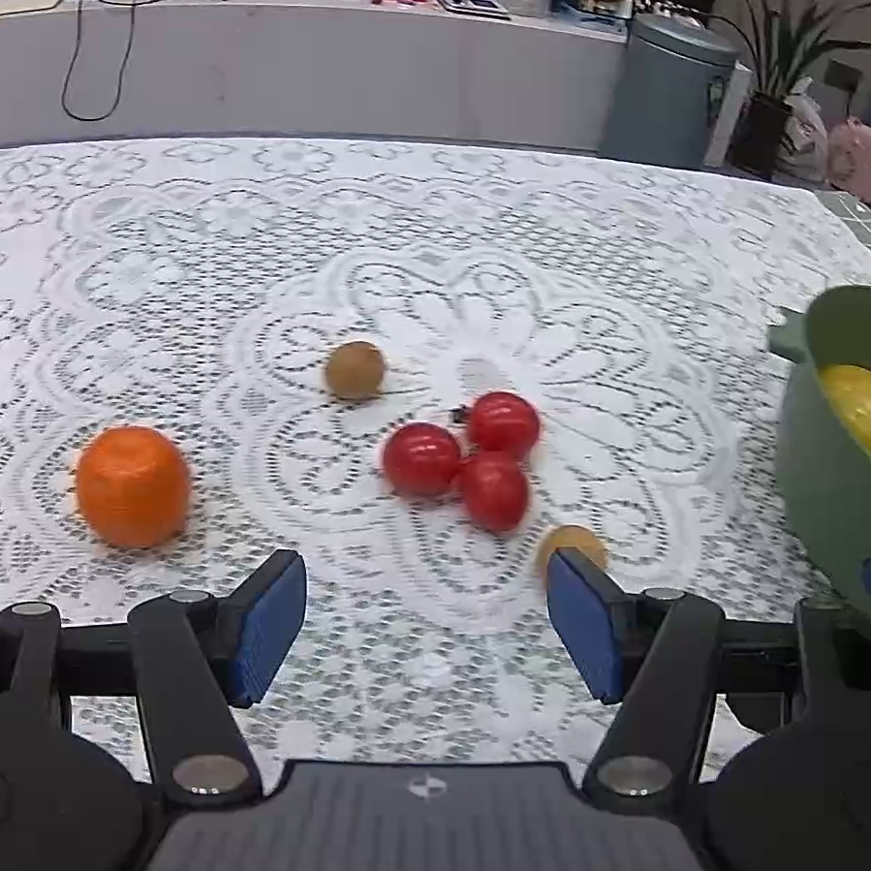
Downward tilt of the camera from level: 44°
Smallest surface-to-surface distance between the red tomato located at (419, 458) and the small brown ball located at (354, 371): 0.04 m
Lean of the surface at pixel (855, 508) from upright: 13°
